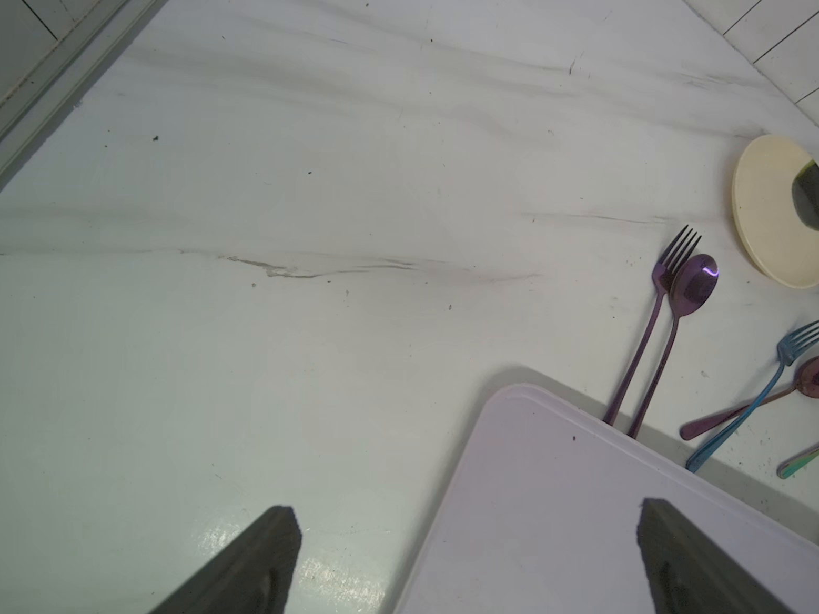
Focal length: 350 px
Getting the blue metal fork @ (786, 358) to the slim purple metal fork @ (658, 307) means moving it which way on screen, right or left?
Left.

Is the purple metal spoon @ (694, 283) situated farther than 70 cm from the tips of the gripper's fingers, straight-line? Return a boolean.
False

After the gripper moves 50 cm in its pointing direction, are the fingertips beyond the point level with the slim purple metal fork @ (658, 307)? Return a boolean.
True

